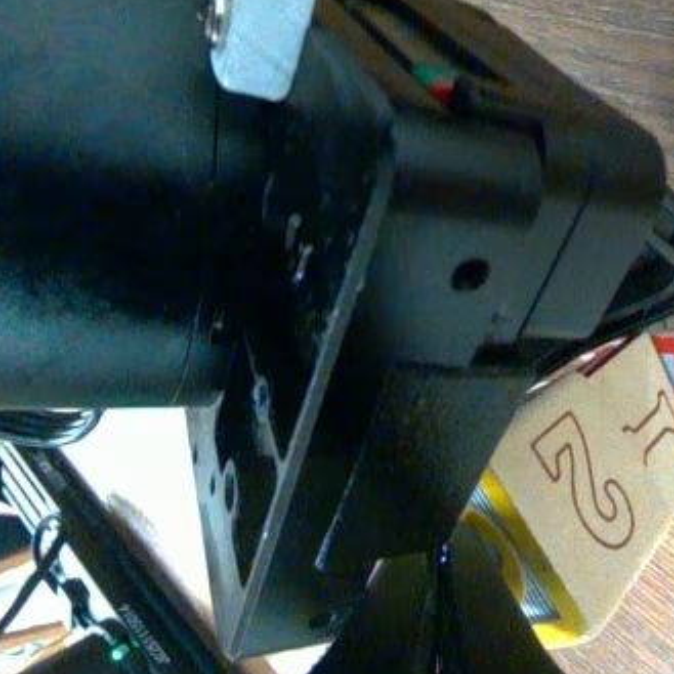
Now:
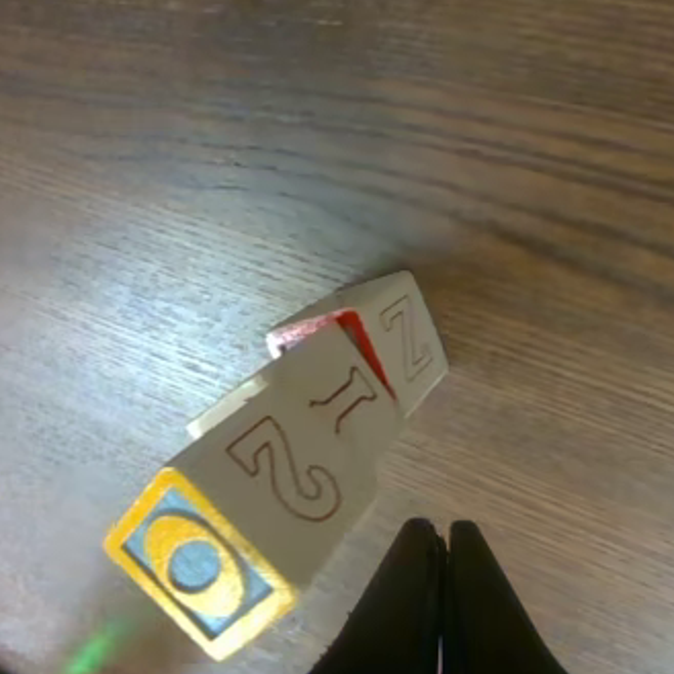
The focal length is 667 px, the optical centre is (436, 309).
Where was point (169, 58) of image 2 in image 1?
[512, 19]
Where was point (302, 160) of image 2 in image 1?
hidden
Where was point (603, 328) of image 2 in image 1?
out of view
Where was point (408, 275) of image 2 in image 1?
out of view
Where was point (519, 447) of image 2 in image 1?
out of view
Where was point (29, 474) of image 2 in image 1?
hidden
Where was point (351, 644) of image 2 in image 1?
on the gripper
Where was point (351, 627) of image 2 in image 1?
on the gripper
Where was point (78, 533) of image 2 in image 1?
hidden
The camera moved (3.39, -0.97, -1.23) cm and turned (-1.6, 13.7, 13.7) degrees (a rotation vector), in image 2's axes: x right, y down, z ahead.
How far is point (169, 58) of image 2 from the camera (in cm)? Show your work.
Match in image 1: (512, 19)
Lens distortion: small
With the camera's turn undone = (512, 19) rotated by (1.6, -13.7, -13.7) degrees = (278, 2)
Parallax in x = 278 - 169 = 109 px
Pixels from centre = 278 - 436 = -158 px
Depth = (focal length · move right - pixels from centre · move ahead) / parallax = (667 · 3.39 - (-158) · (-1.23)) / 109 = (2261.13 - 194.34) / 109 = 2066.79 / 109 = 19.0 cm
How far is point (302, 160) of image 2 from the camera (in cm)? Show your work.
Match in image 1: hidden, so can't triangulate
Depth ≈ 17.9 cm
